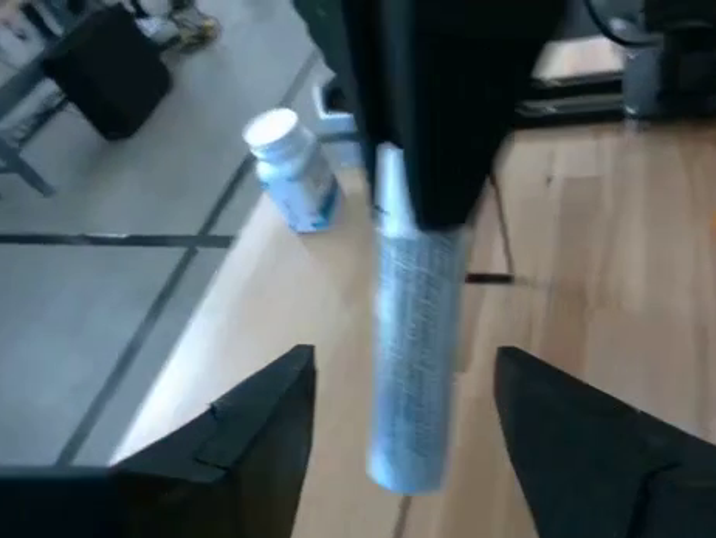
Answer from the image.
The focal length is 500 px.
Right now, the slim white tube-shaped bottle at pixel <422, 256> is 26 mm from the gripper tips.
